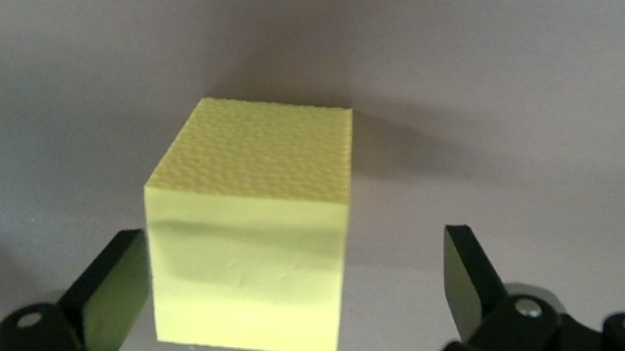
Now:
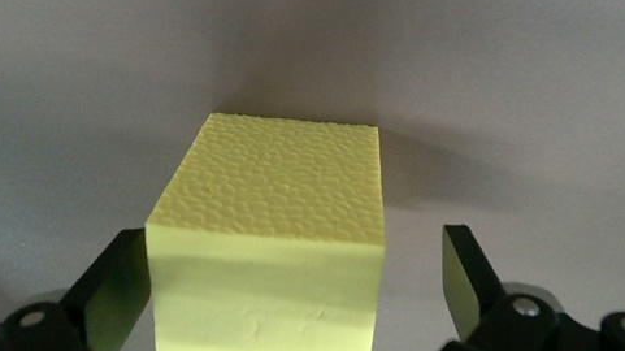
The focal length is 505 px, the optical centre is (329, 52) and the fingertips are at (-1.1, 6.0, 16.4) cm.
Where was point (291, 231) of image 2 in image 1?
[268, 193]
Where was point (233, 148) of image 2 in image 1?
[221, 127]
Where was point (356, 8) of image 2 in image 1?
[337, 2]
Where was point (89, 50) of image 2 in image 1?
[92, 40]
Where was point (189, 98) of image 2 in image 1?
[182, 84]
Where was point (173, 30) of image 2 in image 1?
[168, 22]
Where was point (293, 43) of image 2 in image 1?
[277, 34]
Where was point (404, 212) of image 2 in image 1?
[379, 185]
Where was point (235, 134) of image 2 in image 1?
[224, 115]
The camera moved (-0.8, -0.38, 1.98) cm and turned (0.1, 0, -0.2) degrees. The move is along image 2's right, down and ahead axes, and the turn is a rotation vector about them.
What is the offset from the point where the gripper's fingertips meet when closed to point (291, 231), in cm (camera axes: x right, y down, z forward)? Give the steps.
Match in image 1: (268, 193)
Lens distortion: small
With the camera's turn undone = (268, 193) rotated by (-0.1, 0, 0.2) degrees = (267, 194)
Disparity in y = 194 − 231 = -37 px
Pixels from centre = 194 − 52 = 142 px
Depth = (focal length × move down − pixels from centre × move ahead) / disparity = (505 × (-0.38) − 142 × 1.98) / (-37) = (-191.9 − 281.16) / (-37) = -473.06 / (-37) = 12.8 cm
Right of the camera = (x − centre x) × depth / focal length = (291 − 329) × 12.8 / 505 = -1.0 cm
Down from the camera = (y − centre y) × depth / focal length = (231 − 52) × 12.8 / 505 = 4.5 cm
From the fingertips = (right, down, depth) − fingertips = (-1.0, 4.5, 12.8) − (-1.1, 6.0, 16.4) = (0.1, -1.5, -3.6) cm
Between the fingers? no
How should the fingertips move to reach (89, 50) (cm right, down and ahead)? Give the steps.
Match in image 1: (92, 40)
Lens distortion: small
With the camera's turn undone = (92, 40) rotated by (-0.1, 0, 0.2) degrees = (92, 40)
Disparity in y = 40 − 50 = -10 px
Pixels from centre = 40 − 52 = -12 px
Depth = (focal length × move down − pixels from centre × move ahead) / disparity = (505 × (-0.38) − (-12) × 1.98) / (-10) = (-191.9 − (-23.76)) / (-10) = -168.14 / (-10) = 16.8 cm
Right of the camera = (x − centre x) × depth / focal length = (89 − 329) × 16.8 / 505 = -8.0 cm
Down from the camera = (y − centre y) × depth / focal length = (50 − 52) × 16.8 / 505 = -0.1 cm
From the fingertips = (right, down, depth) − fingertips = (-8.0, -0.1, 16.8) − (-1.1, 6.0, 16.4) = (-6.9, -6.1, 0.4) cm
Between the fingers? no
